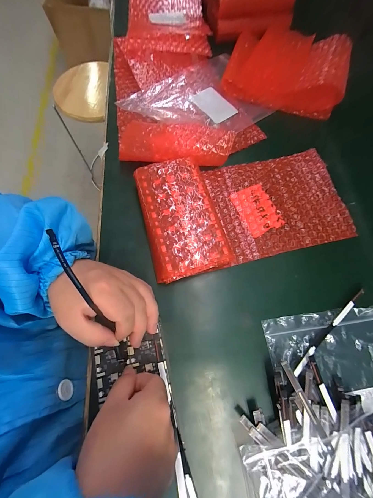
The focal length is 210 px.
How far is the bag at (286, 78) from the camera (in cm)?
35.6
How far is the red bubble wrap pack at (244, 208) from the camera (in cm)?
27.1
